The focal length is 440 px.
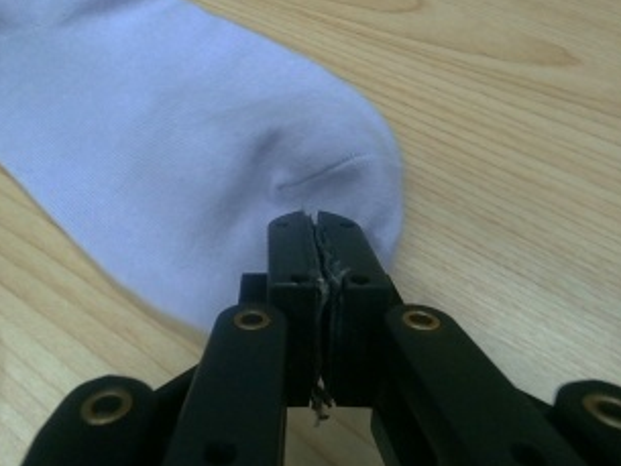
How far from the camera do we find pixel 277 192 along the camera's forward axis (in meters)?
0.11

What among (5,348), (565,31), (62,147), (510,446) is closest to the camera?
(510,446)

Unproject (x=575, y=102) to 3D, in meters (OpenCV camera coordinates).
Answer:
(0.078, -0.039, 0.139)

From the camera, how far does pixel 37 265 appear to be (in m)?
0.11

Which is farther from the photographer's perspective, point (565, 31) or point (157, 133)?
point (565, 31)

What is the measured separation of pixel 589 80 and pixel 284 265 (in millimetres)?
120

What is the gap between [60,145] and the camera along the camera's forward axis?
0.13 metres

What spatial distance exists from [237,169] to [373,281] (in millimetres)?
47

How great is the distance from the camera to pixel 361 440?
0.10 metres

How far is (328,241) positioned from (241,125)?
4.2 centimetres

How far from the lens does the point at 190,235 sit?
10.3 centimetres

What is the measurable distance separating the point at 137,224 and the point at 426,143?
3.35 inches

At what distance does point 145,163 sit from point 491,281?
9.9 cm

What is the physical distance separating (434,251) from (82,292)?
3.63 inches

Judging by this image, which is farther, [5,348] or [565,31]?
[565,31]

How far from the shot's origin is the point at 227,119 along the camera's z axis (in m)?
0.11

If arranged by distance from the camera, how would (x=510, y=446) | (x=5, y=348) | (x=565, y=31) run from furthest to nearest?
(x=565, y=31)
(x=5, y=348)
(x=510, y=446)

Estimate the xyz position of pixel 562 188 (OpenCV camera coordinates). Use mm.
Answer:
(68, -12, 127)

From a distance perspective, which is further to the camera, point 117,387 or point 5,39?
point 5,39

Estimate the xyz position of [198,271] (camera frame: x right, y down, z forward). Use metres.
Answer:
(-0.025, 0.009, 0.096)

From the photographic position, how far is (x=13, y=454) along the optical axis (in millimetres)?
95

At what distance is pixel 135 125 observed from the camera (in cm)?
12.9

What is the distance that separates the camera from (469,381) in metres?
0.06
